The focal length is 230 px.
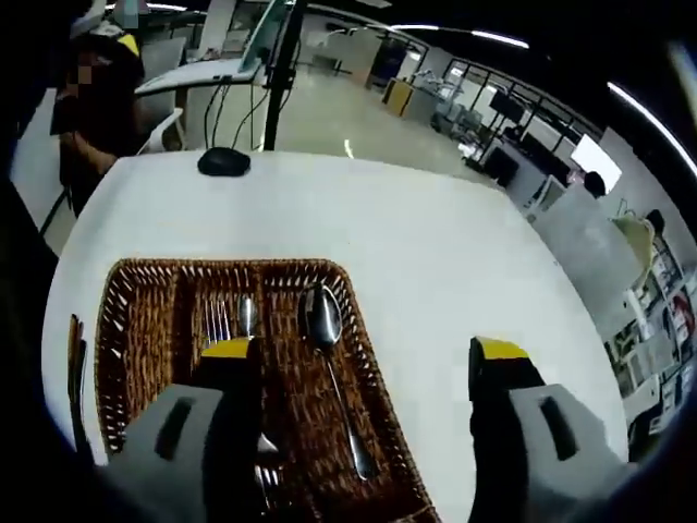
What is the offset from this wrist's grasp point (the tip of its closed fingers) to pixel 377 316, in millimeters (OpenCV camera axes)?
(8, 30, 127)

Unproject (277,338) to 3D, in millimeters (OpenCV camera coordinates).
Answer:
(-79, 91, 195)

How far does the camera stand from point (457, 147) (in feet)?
14.264

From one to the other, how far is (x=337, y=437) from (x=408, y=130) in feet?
14.926

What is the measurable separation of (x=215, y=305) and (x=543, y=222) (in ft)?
3.005

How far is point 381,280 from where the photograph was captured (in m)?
0.293

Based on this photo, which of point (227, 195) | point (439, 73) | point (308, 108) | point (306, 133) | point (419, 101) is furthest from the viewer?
point (439, 73)

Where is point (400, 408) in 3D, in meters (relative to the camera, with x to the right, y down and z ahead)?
(0.040, 0.166, 0.184)

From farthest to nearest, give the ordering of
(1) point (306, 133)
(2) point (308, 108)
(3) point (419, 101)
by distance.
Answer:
(3) point (419, 101)
(2) point (308, 108)
(1) point (306, 133)

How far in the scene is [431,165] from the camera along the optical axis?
9.706 ft

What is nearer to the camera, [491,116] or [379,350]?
[379,350]

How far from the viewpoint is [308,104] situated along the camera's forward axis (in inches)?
133.15

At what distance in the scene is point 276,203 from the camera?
1.083 feet

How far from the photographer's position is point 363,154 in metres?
2.494

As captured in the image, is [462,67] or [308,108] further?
[462,67]

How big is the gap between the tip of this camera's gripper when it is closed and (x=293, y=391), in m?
0.110

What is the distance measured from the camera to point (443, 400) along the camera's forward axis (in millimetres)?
199

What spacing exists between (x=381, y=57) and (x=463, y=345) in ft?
22.134

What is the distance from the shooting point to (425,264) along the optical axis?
0.340m

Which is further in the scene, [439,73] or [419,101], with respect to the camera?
[439,73]

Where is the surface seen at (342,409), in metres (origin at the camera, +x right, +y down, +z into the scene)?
(-0.016, 0.149, 0.166)

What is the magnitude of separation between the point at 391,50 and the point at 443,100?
206.0 centimetres

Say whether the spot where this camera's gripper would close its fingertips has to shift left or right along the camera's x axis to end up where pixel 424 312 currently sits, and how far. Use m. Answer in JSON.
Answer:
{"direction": "right", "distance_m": 0.070}

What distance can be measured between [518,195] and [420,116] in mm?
2660

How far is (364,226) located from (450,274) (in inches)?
6.13

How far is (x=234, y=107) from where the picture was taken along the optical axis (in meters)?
2.608

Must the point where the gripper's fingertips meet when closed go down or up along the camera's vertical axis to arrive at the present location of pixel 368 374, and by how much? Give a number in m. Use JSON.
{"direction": "down", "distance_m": 0.056}
